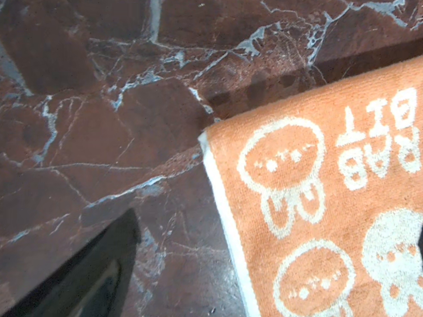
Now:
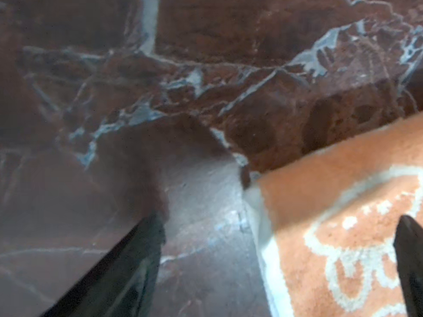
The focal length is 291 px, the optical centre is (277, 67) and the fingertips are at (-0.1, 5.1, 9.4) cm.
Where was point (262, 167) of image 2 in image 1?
[222, 115]
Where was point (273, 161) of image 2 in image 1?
[229, 111]
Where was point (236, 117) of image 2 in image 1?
[204, 81]
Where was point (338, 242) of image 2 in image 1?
[267, 182]
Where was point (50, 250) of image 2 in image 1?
[91, 164]
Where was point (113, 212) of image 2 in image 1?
[129, 141]
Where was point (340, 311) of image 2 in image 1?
[274, 238]
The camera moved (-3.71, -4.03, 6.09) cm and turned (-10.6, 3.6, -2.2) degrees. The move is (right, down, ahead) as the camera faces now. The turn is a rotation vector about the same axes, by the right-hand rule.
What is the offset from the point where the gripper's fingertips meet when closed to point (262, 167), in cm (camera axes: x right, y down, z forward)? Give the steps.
Match in image 1: (222, 115)
Lens distortion: small
With the camera's turn undone = (222, 115) rotated by (10.6, -3.6, 2.2) degrees = (203, 59)
Shift in y = 59 - 167 = -108 px
Pixels from centre = 59 - 67 = -8 px
Depth = (focal length × move down - pixels from centre × move ahead) / shift = (291 × (-4.03) - (-8) × 6.09) / (-108) = (-1172.73 - (-48.72)) / (-108) = -1124.01 / (-108) = 10.4 cm
Right of the camera ≈ -0.5 cm
Down from the camera ≈ 3.3 cm
From the fingertips = (right, down, depth) - fingertips = (-0.5, 3.3, 10.4) - (-0.1, 5.1, 9.4) = (-0.4, -1.8, 1.0) cm
Between the fingers? no
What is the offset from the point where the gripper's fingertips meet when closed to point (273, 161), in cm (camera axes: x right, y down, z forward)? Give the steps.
Match in image 1: (229, 111)
Lens distortion: small
With the camera's turn undone = (229, 111) rotated by (10.6, -3.6, 2.2) degrees = (210, 55)
Shift in y = 55 - 161 = -106 px
Pixels from centre = 55 - 67 = -12 px
Depth = (focal length × move down - pixels from centre × move ahead) / shift = (291 × (-4.03) - (-12) × 6.09) / (-106) = (-1172.73 - (-73.08)) / (-106) = -1099.65 / (-106) = 10.4 cm
Right of the camera ≈ -0.1 cm
Down from the camera ≈ 3.2 cm
From the fingertips = (right, down, depth) - fingertips = (-0.1, 3.2, 10.4) - (-0.1, 5.1, 9.4) = (0.0, -1.9, 1.0) cm
Between the fingers? no
